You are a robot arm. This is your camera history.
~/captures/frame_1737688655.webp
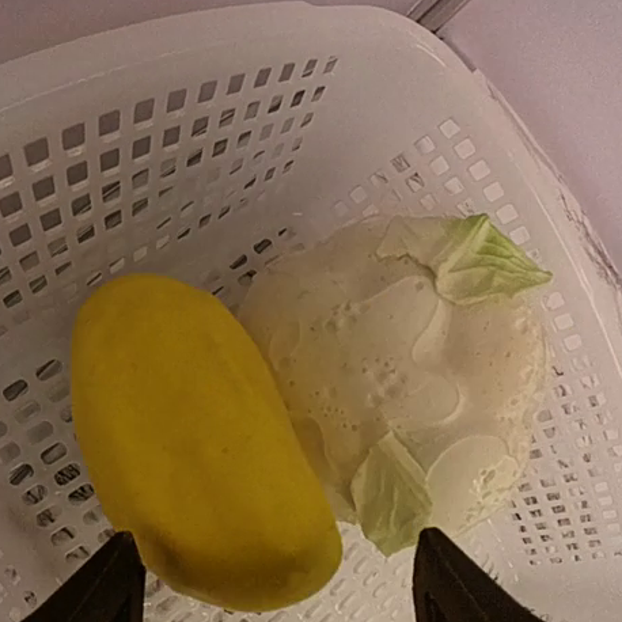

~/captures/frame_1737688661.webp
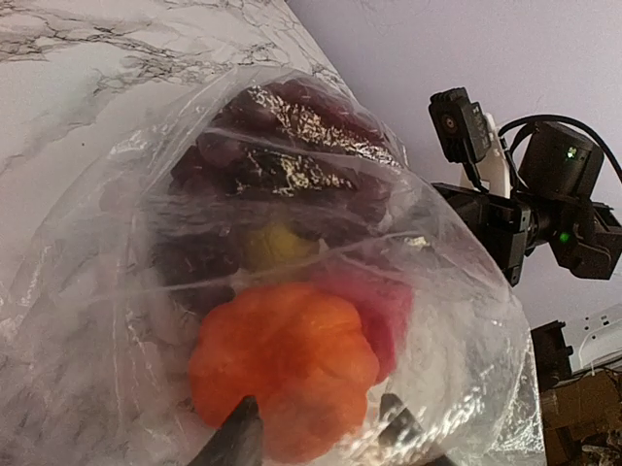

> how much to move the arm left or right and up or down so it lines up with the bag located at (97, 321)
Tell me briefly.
That's 9.6 centimetres left and 0.6 centimetres up.
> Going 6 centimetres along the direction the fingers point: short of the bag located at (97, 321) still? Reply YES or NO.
NO
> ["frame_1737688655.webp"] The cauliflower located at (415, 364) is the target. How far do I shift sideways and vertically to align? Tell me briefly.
Shift it 4.2 centimetres right and 1.8 centimetres up.
